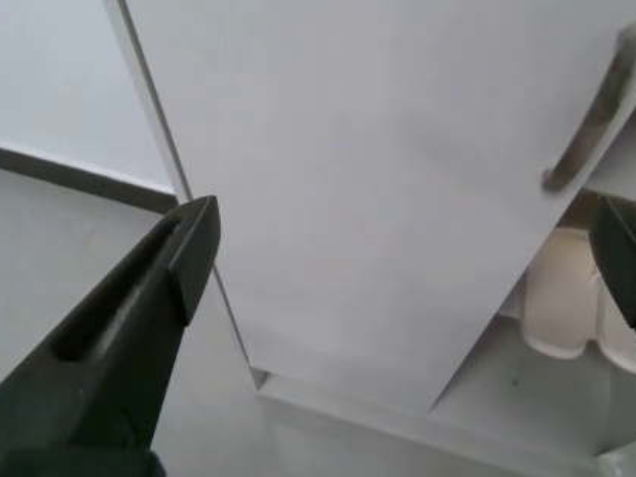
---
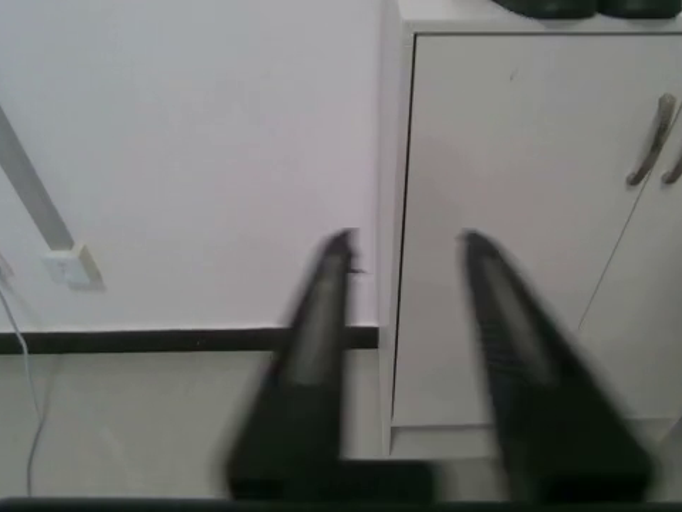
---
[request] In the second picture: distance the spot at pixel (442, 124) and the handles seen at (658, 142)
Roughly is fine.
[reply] They're about 0.23 meters apart.
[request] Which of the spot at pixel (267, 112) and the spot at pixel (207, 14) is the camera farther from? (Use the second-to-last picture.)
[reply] The spot at pixel (267, 112) is further away.
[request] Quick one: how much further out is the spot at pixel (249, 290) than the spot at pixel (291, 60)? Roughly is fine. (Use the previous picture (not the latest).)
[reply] Close to 0.26 meters.
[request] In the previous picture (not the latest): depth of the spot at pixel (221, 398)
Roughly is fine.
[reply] Roughly 0.89 meters.
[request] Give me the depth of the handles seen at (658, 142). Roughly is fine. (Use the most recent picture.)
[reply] Estimated at 0.45 meters.
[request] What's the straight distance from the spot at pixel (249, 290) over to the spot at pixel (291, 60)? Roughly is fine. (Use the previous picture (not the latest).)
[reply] About 0.30 meters, straight-line.
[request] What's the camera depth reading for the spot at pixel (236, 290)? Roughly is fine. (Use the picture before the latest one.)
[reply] Somewhere near 0.54 meters.
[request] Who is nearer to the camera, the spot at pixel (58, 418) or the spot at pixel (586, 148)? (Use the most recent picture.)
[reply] Should be the spot at pixel (586, 148).
